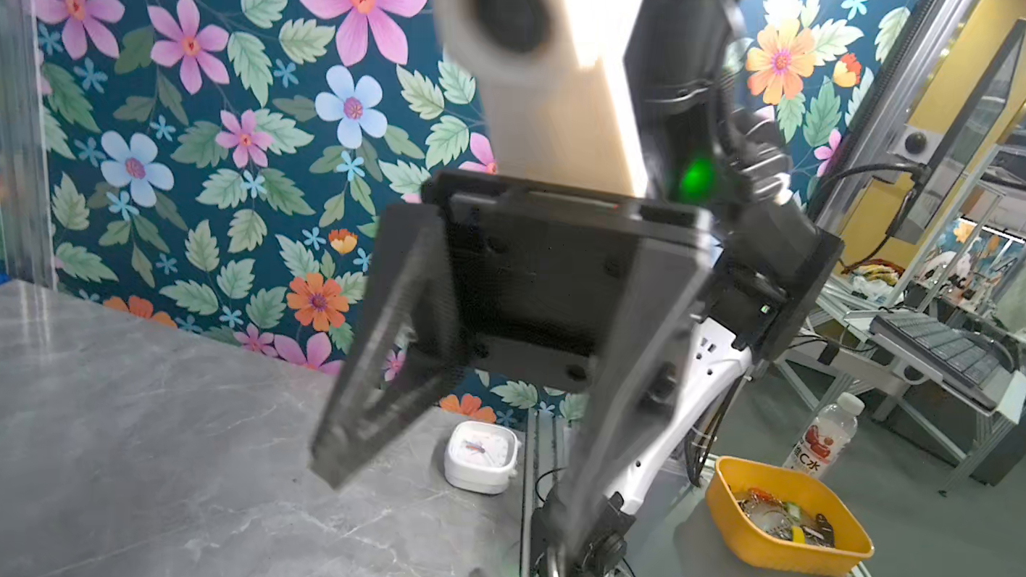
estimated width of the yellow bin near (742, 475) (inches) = 10
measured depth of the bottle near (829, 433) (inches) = 34
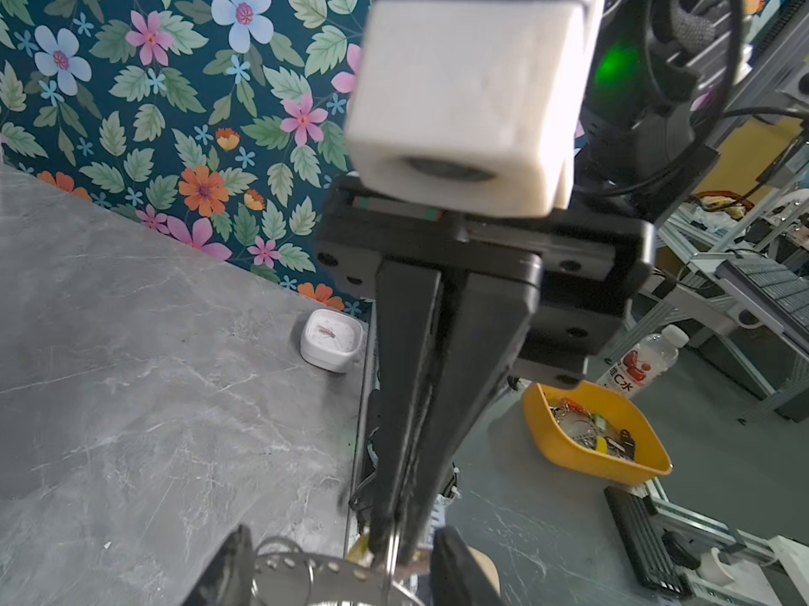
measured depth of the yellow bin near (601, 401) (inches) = 32
